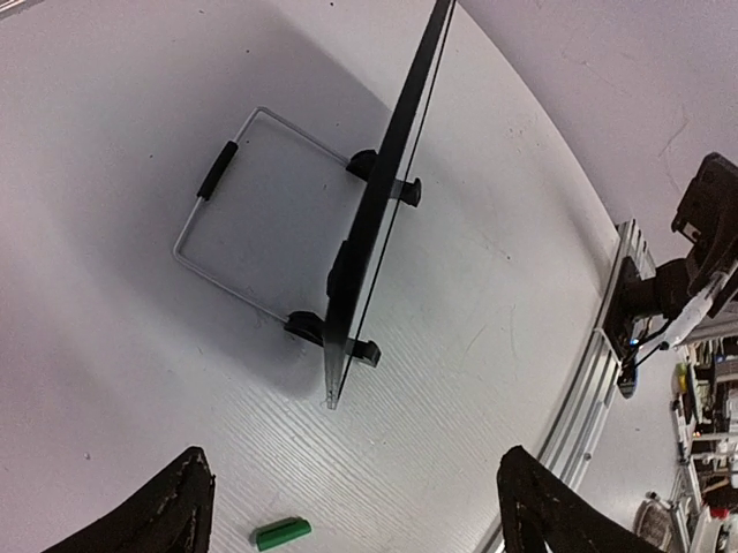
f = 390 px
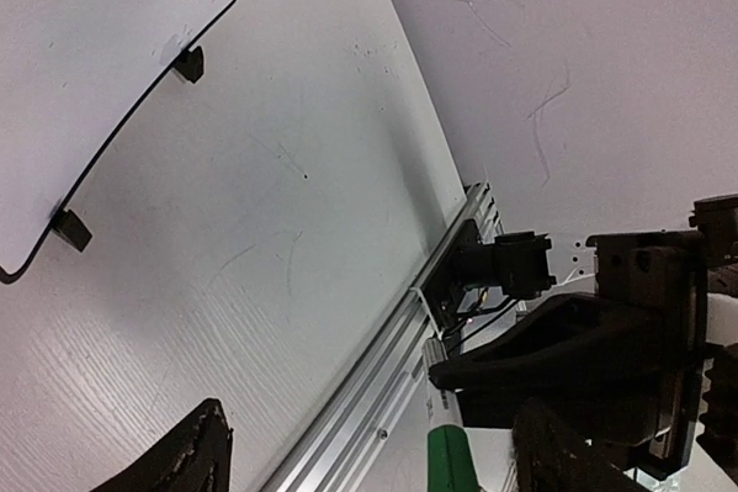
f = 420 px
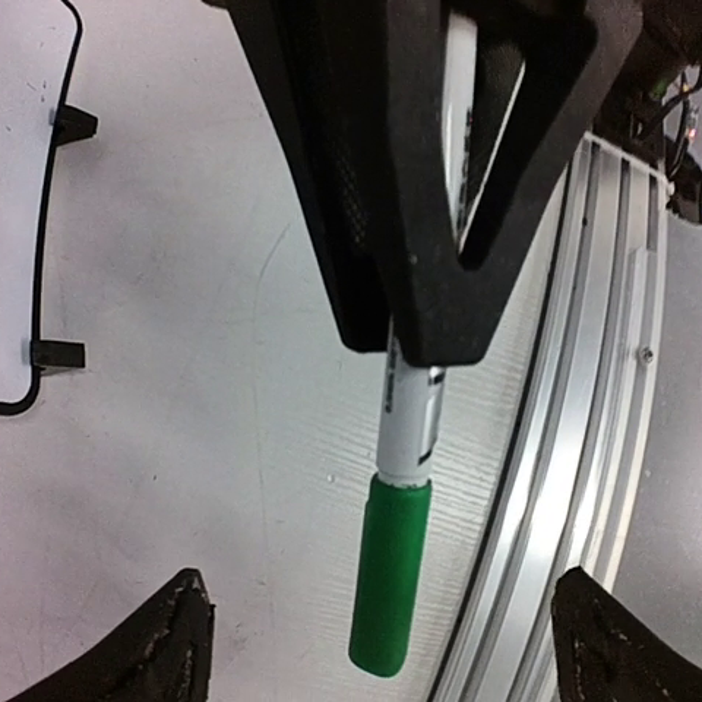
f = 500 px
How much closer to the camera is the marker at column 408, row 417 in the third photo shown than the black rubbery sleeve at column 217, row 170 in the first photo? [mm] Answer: 205
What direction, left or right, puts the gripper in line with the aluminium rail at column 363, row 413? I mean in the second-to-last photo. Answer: left
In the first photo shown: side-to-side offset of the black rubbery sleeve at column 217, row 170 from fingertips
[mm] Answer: 110 left
